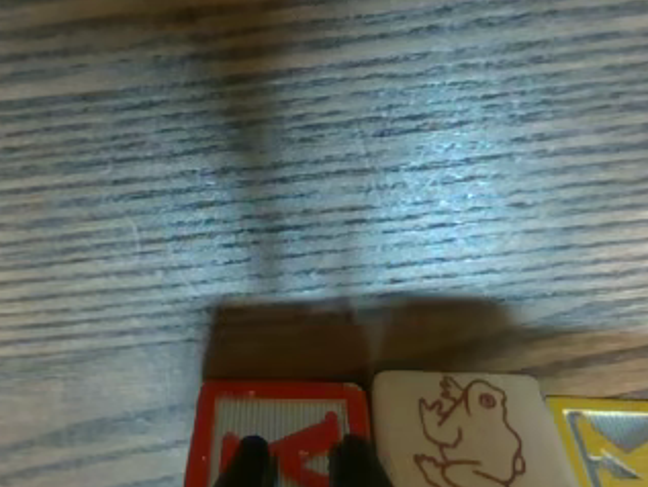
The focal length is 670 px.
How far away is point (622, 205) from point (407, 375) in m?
0.04

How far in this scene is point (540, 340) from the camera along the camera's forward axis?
0.378ft

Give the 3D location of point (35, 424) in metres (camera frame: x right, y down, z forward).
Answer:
(-0.056, 0.035, 0.126)

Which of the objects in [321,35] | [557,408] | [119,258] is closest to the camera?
[321,35]

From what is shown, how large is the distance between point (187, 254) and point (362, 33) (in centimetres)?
4.3

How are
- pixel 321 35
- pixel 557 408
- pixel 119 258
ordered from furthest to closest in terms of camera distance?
1. pixel 557 408
2. pixel 119 258
3. pixel 321 35

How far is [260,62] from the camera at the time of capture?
0.08 meters

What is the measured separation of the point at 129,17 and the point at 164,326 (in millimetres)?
52

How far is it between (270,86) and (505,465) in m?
0.07

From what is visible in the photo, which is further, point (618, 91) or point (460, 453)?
point (460, 453)

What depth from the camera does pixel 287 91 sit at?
86 millimetres

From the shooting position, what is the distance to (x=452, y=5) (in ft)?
0.26

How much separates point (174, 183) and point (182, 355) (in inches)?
1.39

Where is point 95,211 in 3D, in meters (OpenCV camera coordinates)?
(-0.034, -0.005, 0.096)

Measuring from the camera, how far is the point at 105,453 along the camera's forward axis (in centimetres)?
13.2

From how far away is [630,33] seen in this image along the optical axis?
0.271ft

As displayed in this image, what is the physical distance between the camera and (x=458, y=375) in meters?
0.12

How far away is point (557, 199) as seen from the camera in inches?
3.84

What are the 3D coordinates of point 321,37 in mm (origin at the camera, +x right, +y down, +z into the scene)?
(0, -25, 82)

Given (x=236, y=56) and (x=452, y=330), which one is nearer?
(x=236, y=56)

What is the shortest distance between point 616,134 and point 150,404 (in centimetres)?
9.1

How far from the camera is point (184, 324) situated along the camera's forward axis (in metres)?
0.11
